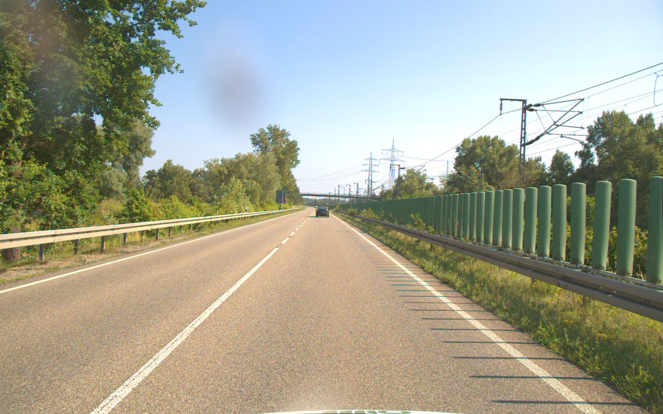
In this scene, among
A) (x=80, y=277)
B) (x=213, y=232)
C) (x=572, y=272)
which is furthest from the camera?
(x=213, y=232)

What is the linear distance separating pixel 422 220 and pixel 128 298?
13126mm

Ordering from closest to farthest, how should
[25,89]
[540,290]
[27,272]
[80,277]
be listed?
[540,290] < [80,277] < [27,272] < [25,89]

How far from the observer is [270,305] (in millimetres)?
8406

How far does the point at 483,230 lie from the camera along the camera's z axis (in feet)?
45.1

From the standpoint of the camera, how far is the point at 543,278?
9.42 m

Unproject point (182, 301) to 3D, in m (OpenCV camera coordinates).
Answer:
(-2.41, 1.45, 8.67)

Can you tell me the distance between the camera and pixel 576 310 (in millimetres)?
7498

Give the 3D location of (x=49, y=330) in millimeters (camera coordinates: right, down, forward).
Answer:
(-3435, 1445, 6670)

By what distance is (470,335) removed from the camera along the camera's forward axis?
21.9 ft

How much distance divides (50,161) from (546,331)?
17329 mm

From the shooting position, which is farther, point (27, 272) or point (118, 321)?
point (27, 272)

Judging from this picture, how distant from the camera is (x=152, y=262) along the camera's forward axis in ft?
47.7

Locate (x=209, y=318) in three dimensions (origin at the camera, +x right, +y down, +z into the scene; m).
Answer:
(-1.71, 1.46, 7.46)

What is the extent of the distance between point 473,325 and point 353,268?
681 cm

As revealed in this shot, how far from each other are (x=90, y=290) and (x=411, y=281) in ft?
20.0

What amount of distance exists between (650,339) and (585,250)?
263cm

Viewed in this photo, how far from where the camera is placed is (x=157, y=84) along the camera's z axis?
71.0ft

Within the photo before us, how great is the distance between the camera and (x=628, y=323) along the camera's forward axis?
6.53 metres

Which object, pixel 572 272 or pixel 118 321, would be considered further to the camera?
pixel 572 272

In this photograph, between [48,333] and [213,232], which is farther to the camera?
[213,232]

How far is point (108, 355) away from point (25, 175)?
15160mm

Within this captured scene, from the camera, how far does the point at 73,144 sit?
18.1 meters
